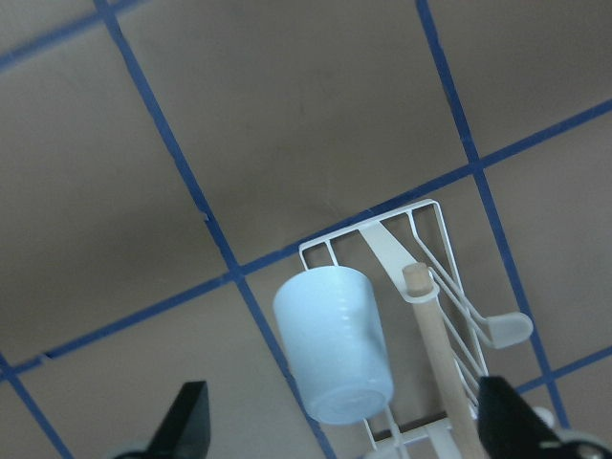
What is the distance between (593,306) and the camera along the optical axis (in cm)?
44.0

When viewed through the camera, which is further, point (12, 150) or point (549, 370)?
point (549, 370)

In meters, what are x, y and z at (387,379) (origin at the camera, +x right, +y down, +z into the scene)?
(0.050, 0.093, 0.277)

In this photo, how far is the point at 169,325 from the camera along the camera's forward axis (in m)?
0.418

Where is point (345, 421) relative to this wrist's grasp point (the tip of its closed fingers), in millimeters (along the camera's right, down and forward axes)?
(12, 64, 122)

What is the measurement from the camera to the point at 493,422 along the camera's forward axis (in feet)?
0.438

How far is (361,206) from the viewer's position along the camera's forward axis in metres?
0.403

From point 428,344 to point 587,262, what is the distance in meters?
0.276

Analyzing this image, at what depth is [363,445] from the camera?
459 millimetres

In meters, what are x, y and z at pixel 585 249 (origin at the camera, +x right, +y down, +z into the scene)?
(0.266, 0.019, 0.425)

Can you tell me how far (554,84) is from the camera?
38.8cm

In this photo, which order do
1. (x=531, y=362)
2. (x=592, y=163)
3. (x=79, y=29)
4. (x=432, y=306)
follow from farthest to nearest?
(x=531, y=362) → (x=592, y=163) → (x=79, y=29) → (x=432, y=306)

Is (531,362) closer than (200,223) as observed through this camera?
No

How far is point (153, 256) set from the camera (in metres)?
0.402

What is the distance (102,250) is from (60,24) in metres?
0.189

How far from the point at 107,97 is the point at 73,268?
155mm

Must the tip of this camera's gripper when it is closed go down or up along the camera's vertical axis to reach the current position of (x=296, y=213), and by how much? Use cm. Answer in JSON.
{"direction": "up", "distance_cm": 7.2}

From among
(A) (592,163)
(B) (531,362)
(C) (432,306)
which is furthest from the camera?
(B) (531,362)

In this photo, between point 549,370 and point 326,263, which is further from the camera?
point 549,370

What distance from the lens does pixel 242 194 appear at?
39.5cm

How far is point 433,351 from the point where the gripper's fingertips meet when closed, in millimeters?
103

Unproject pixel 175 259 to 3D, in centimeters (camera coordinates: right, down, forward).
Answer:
(-12.0, 2.7, 40.4)

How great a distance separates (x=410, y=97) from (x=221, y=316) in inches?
10.34

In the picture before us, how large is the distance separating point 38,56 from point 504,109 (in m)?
0.394

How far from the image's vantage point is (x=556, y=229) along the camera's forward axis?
41.9cm

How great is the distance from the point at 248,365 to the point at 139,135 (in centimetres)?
23.5

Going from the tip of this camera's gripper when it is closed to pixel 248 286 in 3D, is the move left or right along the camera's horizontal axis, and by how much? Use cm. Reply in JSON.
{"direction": "left", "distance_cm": 6.7}
